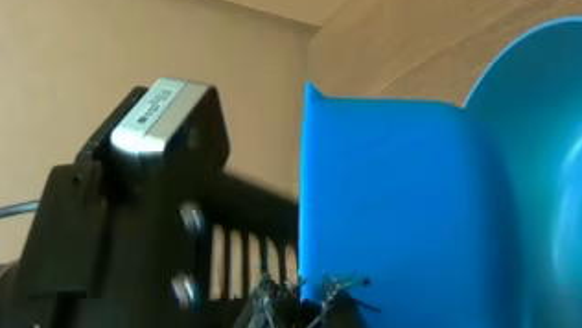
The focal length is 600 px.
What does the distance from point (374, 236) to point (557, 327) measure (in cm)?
21.6

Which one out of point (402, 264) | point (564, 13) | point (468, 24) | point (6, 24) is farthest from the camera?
point (6, 24)

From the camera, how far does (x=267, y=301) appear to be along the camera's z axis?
0.279 ft

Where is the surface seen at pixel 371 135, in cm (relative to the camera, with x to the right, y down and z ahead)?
(1.7, -0.6, 12.6)

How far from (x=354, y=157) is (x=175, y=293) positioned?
0.059m

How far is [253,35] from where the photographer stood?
3.289ft

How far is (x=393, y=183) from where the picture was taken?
12.0 centimetres

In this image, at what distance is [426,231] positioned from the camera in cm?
11.6

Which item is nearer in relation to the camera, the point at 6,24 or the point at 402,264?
the point at 402,264

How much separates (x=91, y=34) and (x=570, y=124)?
0.826m

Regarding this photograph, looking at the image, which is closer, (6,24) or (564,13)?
(564,13)

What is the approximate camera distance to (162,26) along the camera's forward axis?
3.187 feet

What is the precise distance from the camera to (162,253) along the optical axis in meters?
0.154

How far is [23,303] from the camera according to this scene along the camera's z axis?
0.146 m

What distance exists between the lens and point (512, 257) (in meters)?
0.117

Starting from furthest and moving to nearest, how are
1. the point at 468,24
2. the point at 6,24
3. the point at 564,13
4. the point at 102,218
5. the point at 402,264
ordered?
the point at 6,24 → the point at 468,24 → the point at 564,13 → the point at 102,218 → the point at 402,264

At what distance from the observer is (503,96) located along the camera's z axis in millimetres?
293

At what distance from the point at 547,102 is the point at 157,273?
219mm

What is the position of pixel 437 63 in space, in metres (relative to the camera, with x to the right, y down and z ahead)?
(0.139, -0.095, 0.556)

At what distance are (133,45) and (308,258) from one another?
36.00 inches

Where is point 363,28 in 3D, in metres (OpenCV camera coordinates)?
(0.096, -0.179, 0.774)

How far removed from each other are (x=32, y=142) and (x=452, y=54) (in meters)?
0.678

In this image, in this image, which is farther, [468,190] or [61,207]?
[61,207]
